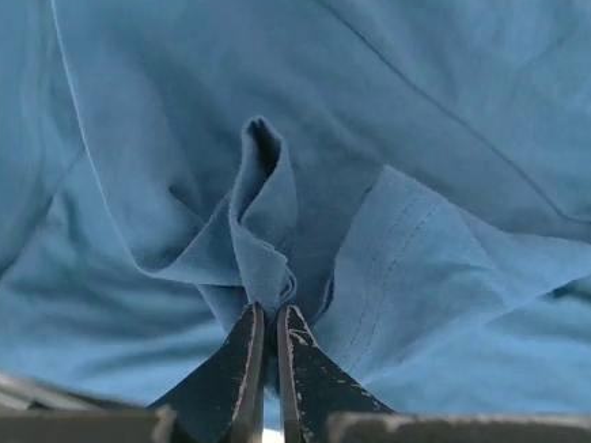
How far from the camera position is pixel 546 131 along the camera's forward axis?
230mm

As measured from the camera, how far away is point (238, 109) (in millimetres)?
231

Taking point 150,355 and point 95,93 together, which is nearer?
point 95,93

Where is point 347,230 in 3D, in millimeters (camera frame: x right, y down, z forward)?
(21, 4, 237)

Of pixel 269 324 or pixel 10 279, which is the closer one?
pixel 269 324

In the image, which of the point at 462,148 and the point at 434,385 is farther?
the point at 434,385

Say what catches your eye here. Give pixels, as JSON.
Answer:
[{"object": "teal shirt", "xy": [269, 242]}]

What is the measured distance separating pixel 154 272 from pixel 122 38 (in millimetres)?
95

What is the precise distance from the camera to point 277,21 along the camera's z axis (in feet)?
0.72

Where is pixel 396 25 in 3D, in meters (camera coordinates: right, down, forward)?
(0.038, -0.076, 0.218)

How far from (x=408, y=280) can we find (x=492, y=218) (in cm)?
4.8

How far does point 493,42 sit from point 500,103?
0.02 m

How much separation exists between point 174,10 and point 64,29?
0.04 meters

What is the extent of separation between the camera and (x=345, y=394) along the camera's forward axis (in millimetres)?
86

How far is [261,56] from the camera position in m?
0.23

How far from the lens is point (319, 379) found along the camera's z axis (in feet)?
0.30

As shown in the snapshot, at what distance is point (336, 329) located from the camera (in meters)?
0.22

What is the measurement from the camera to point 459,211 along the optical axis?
231 mm
